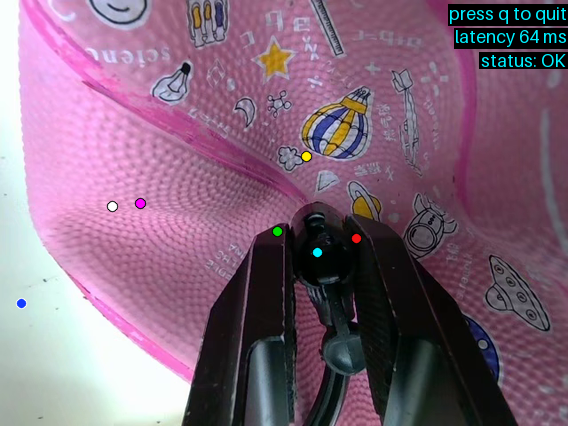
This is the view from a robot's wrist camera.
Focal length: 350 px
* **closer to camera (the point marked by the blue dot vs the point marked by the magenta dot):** the point marked by the magenta dot
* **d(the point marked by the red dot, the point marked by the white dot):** 0.063m
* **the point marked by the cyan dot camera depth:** 0.087m
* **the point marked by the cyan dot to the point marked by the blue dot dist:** 0.110m
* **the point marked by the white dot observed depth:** 0.090m
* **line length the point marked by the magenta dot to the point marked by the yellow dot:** 0.050m
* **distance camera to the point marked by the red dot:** 0.090m
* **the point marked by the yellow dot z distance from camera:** 0.108m
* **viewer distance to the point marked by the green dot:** 0.089m
